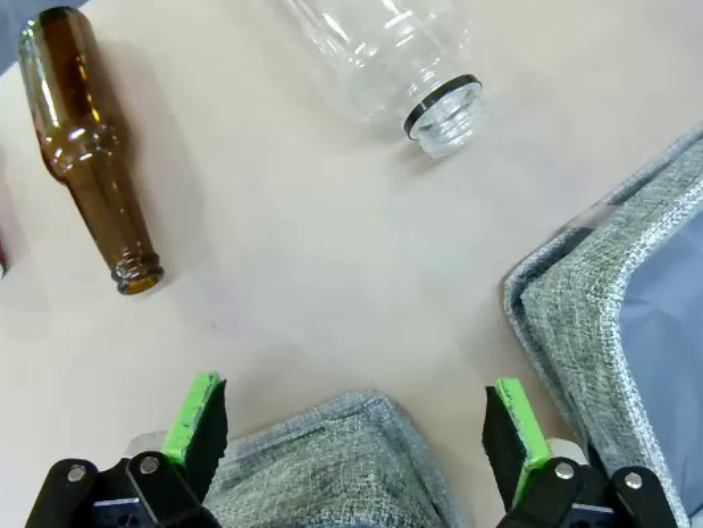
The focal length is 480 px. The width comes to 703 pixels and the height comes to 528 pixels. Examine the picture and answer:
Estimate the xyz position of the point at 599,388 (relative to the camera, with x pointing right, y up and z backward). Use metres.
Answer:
(0.086, -0.042, -0.147)

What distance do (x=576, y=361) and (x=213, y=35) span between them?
26.6 cm

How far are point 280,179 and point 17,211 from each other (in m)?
0.189

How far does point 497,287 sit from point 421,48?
139mm

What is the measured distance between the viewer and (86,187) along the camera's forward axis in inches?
8.67

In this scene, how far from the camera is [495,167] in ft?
0.792

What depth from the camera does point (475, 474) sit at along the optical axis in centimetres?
22.6

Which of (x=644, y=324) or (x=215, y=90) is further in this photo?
(x=215, y=90)

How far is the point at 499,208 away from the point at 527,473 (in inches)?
6.46

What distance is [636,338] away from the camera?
8.53 inches

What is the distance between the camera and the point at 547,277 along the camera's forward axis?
196 millimetres

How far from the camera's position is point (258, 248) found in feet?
0.819

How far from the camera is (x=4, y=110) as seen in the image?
0.928ft

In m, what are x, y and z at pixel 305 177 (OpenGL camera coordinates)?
(-0.024, 0.046, -0.251)

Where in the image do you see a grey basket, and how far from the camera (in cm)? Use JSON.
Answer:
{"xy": [338, 453], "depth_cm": 18.8}

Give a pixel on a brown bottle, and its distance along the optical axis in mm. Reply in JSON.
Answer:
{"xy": [88, 143], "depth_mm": 220}

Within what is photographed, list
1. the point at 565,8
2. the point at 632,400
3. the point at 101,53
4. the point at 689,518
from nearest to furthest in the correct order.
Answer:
the point at 632,400
the point at 689,518
the point at 565,8
the point at 101,53

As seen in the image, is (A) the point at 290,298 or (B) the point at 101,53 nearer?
(A) the point at 290,298

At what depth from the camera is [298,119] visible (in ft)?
0.837
